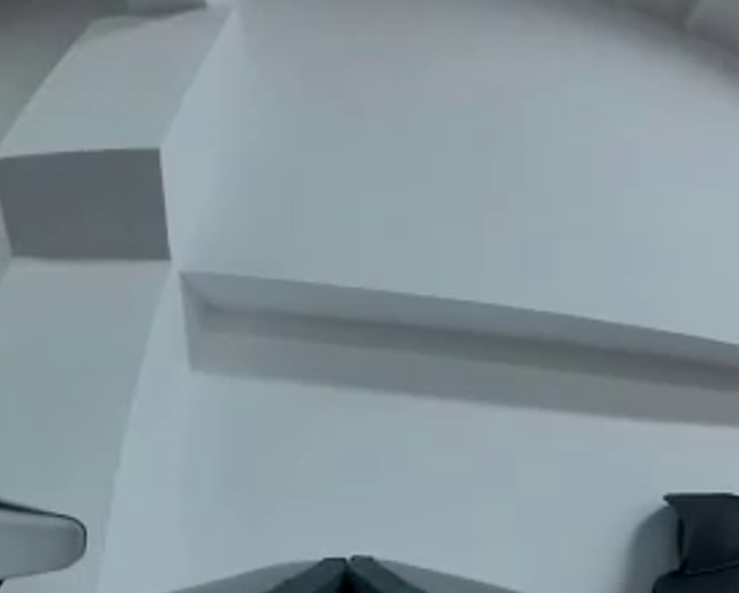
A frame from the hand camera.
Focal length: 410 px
depth from camera for the spot at pixel (109, 193)
I need it in inches. Answer: Depth: 26.6 inches.
Work out how far the spot at pixel (109, 50) is from the spot at pixel (542, 532). I need it in inches. Answer: They're about 56.8 inches apart.
Which sits further from the lens, the spot at pixel (288, 79) or the spot at pixel (661, 412)? Answer: It would be the spot at pixel (288, 79).
Hey, which is nearer the camera, the spot at pixel (101, 366) or the spot at pixel (542, 532)? Answer: The spot at pixel (101, 366) is closest.
i need the depth for the spot at pixel (117, 339)
I need it in inches. Answer: It's about 25.5 inches away.
please estimate depth for the spot at pixel (109, 50)
I need it in inches. Answer: Its depth is about 31.9 inches.
